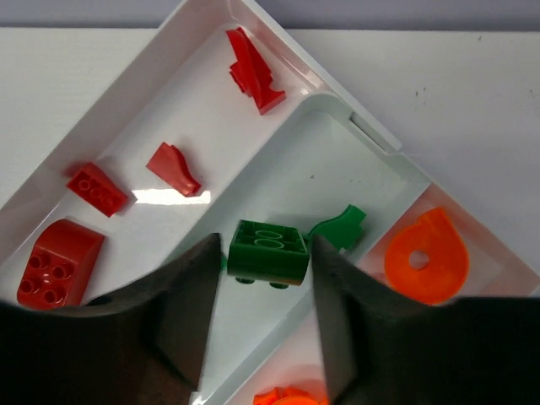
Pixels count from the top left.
- Is the white tray located at [289, 166] positioned less than 200 millimeters from the arm's fingertips? (yes/no)
- Yes.
